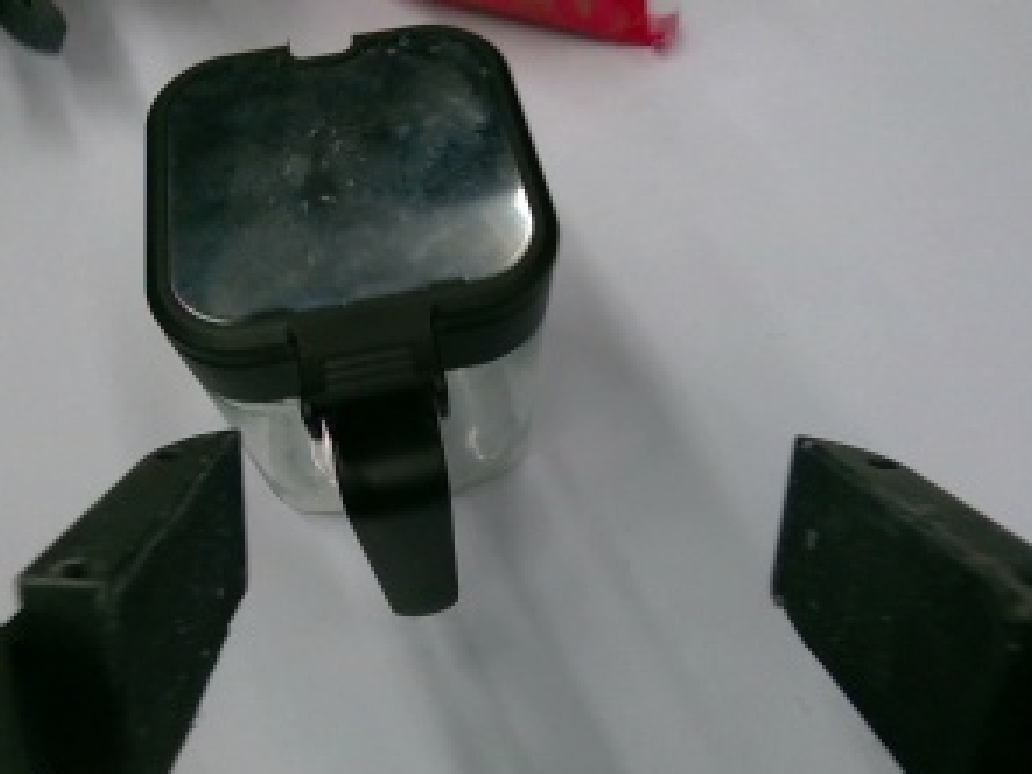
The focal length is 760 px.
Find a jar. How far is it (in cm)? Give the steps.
Location: (351, 194)
Endpoints: (159, 320), (540, 320)
Size in the image = 540 - 159 = 381 px
Actual size ~ 6.7 cm
Distance = focal length * actual size / size in the image = 760 * 6.7 / 381 = 13.4 cm
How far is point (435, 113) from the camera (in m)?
0.15
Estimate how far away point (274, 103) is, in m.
0.15
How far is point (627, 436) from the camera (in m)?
0.21
